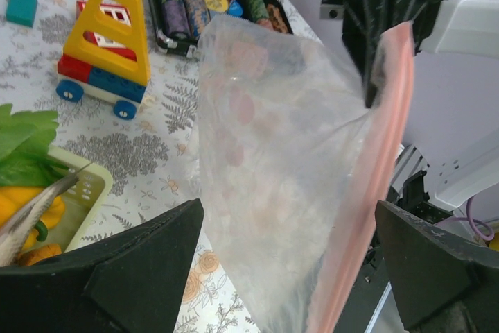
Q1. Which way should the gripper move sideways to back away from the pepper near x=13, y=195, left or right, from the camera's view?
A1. right

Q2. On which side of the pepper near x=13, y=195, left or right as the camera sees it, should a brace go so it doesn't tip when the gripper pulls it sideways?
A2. right

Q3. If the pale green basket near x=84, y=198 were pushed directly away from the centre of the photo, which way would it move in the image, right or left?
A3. left

